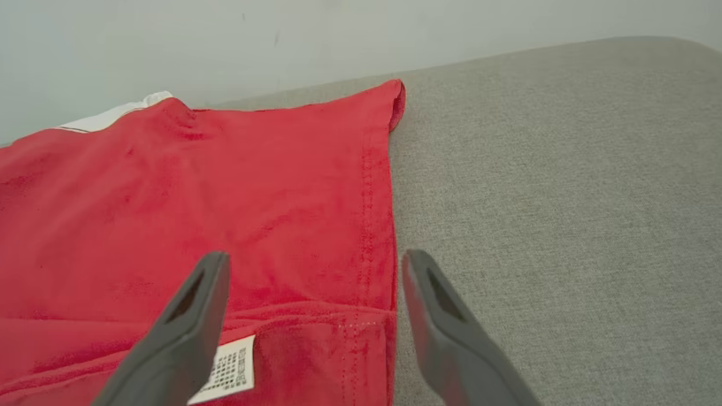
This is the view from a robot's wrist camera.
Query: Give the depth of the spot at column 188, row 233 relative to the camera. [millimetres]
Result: 261 millimetres or so.
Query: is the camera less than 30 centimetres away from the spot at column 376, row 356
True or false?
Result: true
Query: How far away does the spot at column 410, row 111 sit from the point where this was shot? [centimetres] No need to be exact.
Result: Around 35 centimetres.
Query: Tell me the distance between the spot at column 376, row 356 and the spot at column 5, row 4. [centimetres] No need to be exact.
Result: Close to 62 centimetres.
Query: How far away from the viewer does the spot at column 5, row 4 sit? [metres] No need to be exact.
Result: Around 0.49 metres.
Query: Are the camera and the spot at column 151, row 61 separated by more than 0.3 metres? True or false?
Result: true
